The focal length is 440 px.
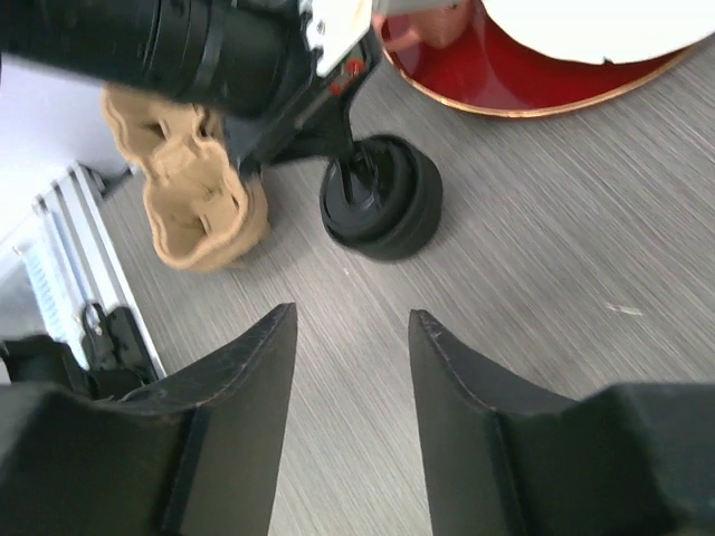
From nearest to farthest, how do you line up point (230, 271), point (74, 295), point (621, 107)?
point (621, 107)
point (230, 271)
point (74, 295)

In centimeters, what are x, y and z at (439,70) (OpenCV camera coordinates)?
(7.3, -18.0, 39.8)

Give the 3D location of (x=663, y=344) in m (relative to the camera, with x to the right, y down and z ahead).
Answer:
(0.211, 0.054, 0.300)

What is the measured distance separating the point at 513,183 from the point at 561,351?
0.138 meters

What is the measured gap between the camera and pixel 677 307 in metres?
0.302

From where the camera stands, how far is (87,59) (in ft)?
0.508

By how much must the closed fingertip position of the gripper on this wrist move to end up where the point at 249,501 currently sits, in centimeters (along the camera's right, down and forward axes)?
(-2.0, 3.1, -5.9)

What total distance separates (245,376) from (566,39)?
1.141 feet

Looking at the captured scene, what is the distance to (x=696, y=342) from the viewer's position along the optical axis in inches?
11.58

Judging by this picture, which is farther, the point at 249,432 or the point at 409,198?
the point at 409,198

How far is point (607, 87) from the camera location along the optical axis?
0.327m

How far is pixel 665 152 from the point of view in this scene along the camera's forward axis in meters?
0.323

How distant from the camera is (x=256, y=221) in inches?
14.89

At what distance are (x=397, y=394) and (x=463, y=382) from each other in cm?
28.9

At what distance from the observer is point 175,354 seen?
0.449m

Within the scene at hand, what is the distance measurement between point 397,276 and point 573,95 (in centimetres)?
20.1

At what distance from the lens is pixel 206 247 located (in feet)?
1.211

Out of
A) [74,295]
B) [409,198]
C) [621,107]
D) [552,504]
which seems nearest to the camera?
[552,504]

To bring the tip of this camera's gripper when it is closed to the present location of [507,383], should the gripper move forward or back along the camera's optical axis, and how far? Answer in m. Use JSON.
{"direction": "back", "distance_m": 0.066}

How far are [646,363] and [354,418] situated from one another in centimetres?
22.3

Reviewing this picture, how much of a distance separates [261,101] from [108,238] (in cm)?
40.6

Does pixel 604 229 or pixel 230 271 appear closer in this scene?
pixel 604 229

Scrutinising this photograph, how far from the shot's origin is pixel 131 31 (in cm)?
15.5

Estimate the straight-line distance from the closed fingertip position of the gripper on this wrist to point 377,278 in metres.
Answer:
0.238

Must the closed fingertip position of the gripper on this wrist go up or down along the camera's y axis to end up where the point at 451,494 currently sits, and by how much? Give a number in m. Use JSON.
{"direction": "down", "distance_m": 0.026}

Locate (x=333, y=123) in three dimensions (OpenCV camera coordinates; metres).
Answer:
(-0.015, -0.086, 0.261)

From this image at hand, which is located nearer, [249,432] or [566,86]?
[249,432]
